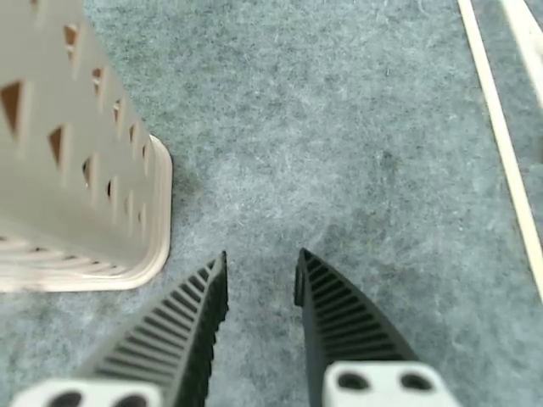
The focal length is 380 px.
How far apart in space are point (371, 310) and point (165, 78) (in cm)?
14.3

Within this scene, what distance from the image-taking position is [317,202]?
16.9 centimetres

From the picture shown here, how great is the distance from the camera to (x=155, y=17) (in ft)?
0.63

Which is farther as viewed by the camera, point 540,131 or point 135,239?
point 540,131

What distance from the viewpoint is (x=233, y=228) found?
166 mm

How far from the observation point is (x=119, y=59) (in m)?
0.19

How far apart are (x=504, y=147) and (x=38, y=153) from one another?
182mm

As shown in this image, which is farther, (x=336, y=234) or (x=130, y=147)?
(x=336, y=234)

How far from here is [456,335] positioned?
15.6 cm

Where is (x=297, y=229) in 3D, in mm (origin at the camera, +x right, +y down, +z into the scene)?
(12, 10, 166)

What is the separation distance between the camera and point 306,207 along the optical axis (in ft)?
0.55

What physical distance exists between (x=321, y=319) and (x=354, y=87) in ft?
0.39

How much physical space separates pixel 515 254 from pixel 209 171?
136mm

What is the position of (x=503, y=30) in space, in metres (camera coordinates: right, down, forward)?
(0.113, -0.085, 0.186)

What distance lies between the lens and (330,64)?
0.19 meters

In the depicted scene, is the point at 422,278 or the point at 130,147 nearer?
the point at 130,147

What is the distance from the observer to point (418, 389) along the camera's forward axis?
8.0cm

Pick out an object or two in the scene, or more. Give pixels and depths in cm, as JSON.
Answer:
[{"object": "loose chopsticks", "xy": [501, 144], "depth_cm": 17.5}]
